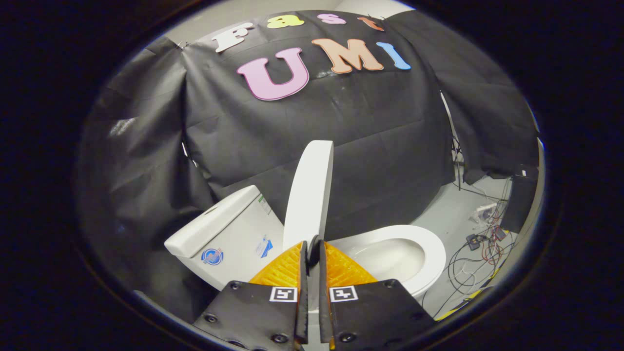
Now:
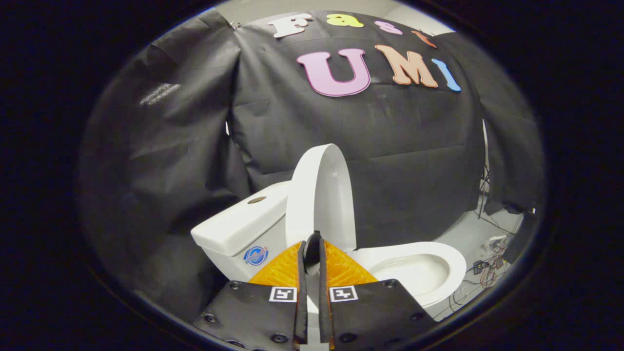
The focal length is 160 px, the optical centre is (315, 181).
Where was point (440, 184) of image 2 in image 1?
[404, 163]
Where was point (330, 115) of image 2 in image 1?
[274, 118]
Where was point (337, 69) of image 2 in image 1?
[276, 72]
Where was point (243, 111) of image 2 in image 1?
[195, 131]
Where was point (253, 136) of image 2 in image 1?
[208, 153]
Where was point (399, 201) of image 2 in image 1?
[363, 188]
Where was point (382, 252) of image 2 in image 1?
[350, 242]
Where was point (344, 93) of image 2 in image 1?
[284, 94]
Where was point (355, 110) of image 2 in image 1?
[297, 109]
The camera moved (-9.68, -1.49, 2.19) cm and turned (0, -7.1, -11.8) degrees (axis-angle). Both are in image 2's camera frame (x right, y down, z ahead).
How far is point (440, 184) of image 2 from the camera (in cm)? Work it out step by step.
In image 1: (404, 163)
Lens distortion: too large to triangulate
Depth by eye ≈ 66.8 cm
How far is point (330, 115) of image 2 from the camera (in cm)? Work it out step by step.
In image 1: (274, 118)
Lens distortion: too large to triangulate
Depth by eye ≈ 63.2 cm
